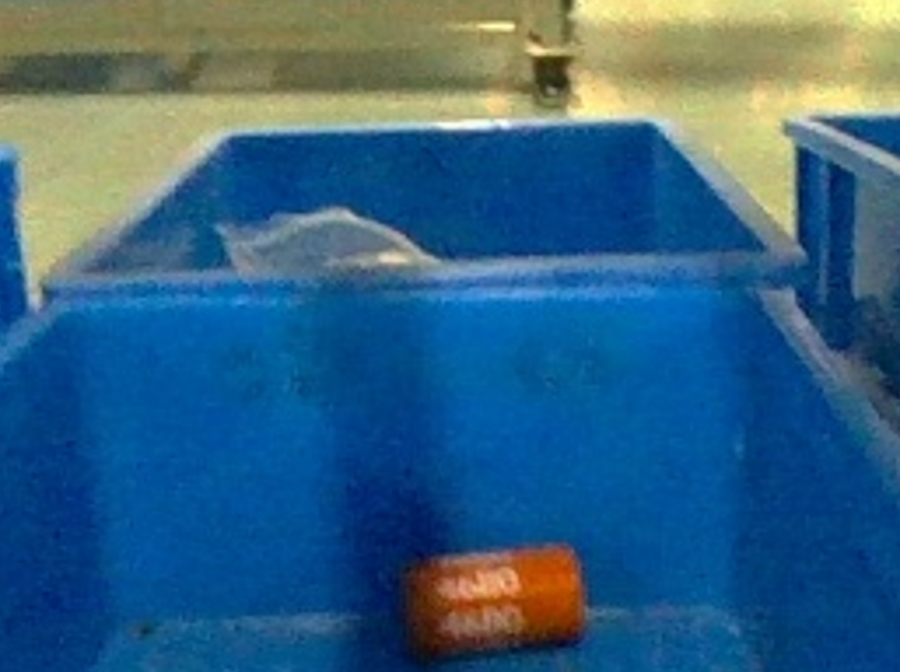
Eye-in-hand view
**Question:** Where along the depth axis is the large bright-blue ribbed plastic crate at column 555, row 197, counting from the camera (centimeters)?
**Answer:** ~106.9cm

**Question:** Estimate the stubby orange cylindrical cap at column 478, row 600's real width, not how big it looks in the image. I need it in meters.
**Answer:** ~0.044m

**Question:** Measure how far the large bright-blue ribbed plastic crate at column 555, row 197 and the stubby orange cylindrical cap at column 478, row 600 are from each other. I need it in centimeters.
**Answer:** ~52.0cm

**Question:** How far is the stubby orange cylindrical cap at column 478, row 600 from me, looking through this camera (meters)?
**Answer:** ~0.626m

